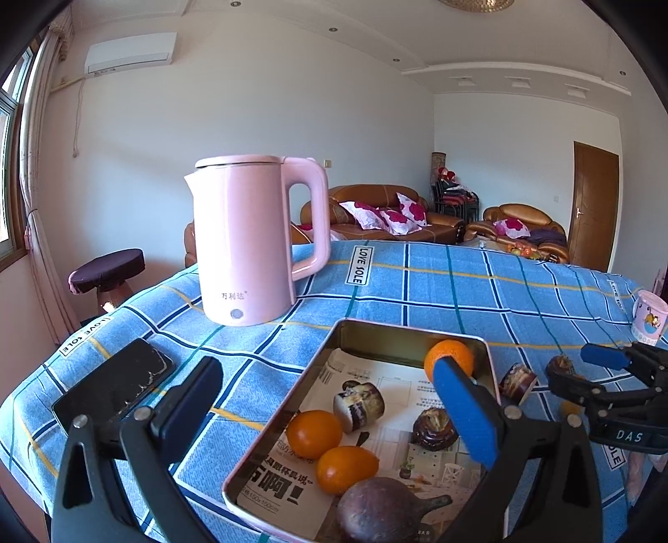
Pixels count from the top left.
Query: I want to know how far the surface at (145, 298) is from the camera. In centimeters, please.
Result: 31.0
Query: I want to know how far the surface at (400, 140) is from the camera. In centimeters, please.
Result: 322.8
Query: I want to know how far the surface at (315, 193) is from the camera. In centimeters, please.
Result: 31.6
Query: I want to know how far the surface at (374, 279) is from the camera. In centimeters, please.
Result: 39.3
Query: I want to know how far the surface at (129, 412) is from the camera. In centimeters, please.
Result: 16.5
Query: I want to know how far the surface at (409, 209) is from the camera. In centimeters, please.
Result: 288.8
Query: For this image, determine the depth of the surface at (365, 224). In centimeters, please.
Result: 220.2
Query: Can you measure the surface at (374, 279) to the surface at (400, 140), in centimeters?
Result: 369.4
